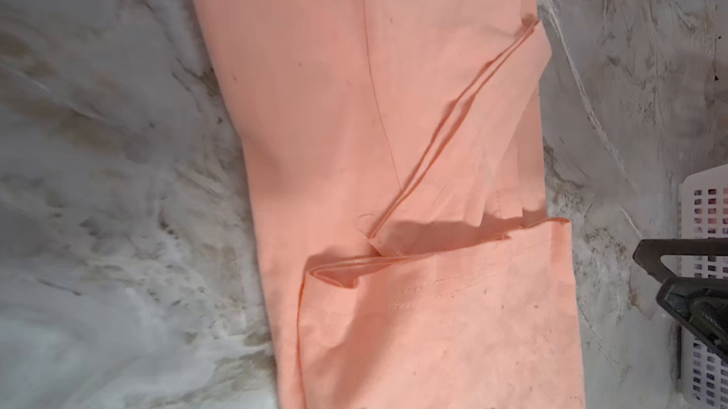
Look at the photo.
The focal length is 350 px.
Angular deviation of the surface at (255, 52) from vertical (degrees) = 83
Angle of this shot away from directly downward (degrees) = 30
